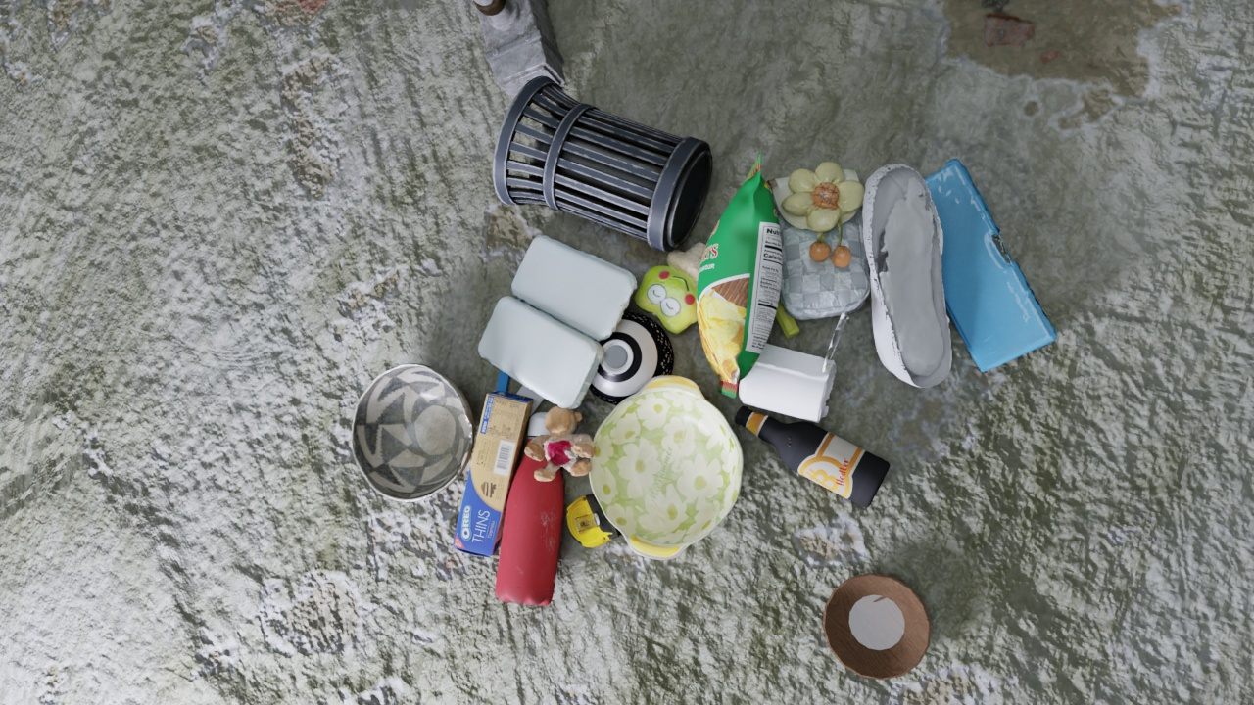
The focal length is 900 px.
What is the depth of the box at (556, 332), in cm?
113.9
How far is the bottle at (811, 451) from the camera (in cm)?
104.6
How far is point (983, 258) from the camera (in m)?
0.997
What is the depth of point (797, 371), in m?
0.988
